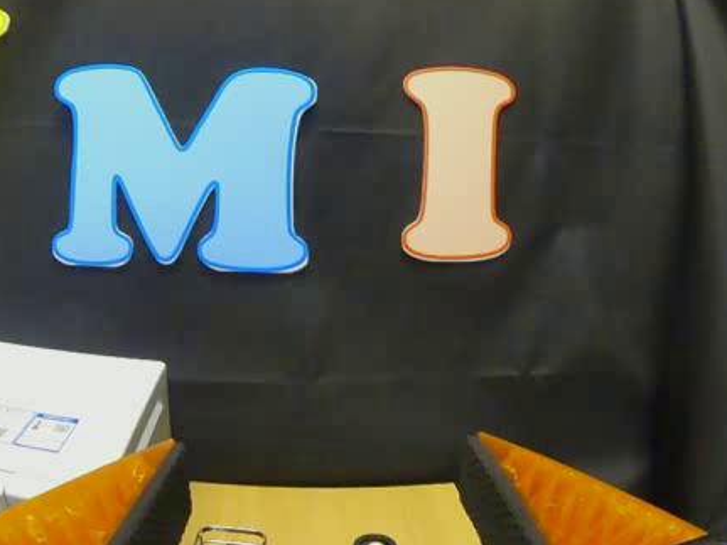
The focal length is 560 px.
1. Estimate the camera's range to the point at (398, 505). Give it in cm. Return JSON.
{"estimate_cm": 66.7}
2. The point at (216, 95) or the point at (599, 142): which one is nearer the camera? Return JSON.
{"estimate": "point at (216, 95)"}
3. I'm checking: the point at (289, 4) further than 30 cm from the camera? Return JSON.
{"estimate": true}
